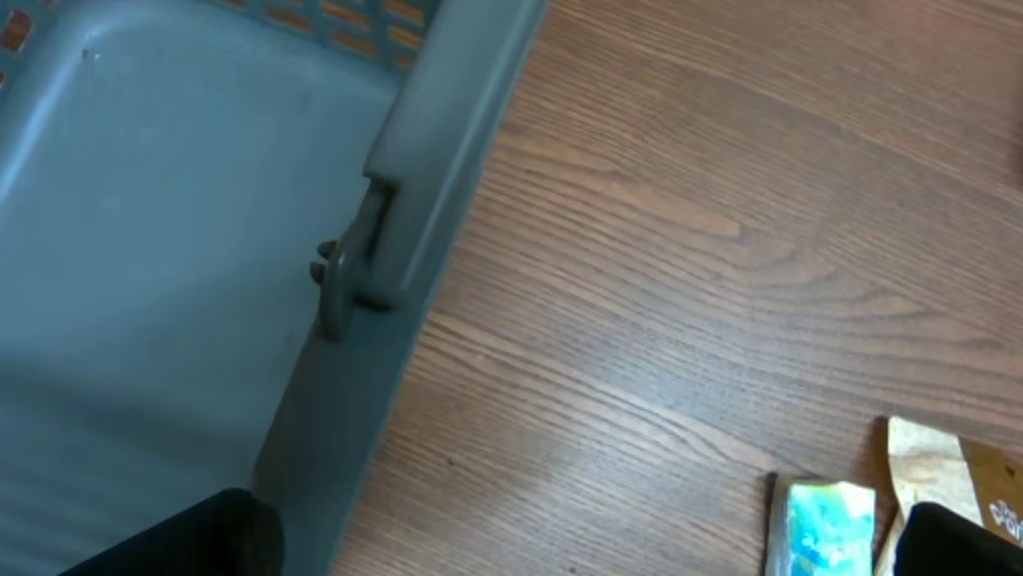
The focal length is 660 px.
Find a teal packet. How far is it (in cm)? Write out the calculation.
Location: (824, 512)
Opposite edges: (767, 546), (870, 554)
Size in pixels = sqrt((870 - 767)**2 + (554 - 546)**2) = 103 px
Physical size ~ 5.4 cm
Distance = focal length * physical size / size in pixels = 660 * 5.4 / 103 = 34.6 cm
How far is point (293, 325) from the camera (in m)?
0.34
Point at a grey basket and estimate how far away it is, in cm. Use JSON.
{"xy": [184, 75], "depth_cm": 34.8}
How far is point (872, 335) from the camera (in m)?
0.41
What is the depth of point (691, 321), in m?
0.39
